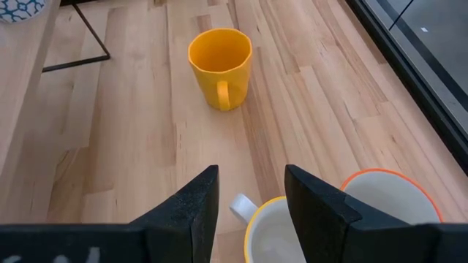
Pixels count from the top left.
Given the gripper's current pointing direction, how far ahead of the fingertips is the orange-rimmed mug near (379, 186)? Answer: approximately 102 millimetres
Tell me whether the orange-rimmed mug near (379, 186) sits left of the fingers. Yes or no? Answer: no
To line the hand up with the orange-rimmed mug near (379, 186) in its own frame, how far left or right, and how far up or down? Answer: right: 134 millimetres; down: 75 millimetres
